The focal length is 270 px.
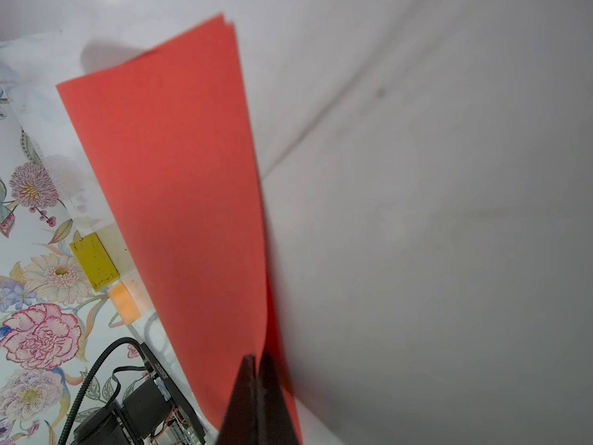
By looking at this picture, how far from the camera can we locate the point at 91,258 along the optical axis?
28.2cm

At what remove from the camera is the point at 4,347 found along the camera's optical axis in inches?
18.23

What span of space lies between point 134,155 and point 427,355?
0.093m

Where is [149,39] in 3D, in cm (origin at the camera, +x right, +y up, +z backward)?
(-3.5, 4.1, -5.8)

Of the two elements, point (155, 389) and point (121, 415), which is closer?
point (121, 415)

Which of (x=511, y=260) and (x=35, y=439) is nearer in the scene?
(x=511, y=260)

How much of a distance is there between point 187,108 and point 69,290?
707mm

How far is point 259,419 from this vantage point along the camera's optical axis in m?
0.066

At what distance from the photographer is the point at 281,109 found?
0.147 feet

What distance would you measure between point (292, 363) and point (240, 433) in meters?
0.026

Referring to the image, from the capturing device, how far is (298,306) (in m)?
0.068

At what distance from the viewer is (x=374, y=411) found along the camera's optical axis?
0.066 m

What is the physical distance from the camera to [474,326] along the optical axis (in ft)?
0.136

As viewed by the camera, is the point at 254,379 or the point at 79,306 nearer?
the point at 254,379

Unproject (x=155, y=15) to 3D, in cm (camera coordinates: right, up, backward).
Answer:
(-3.1, 4.3, -5.4)

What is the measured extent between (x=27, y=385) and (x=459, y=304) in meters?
0.822

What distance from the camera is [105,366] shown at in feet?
2.039
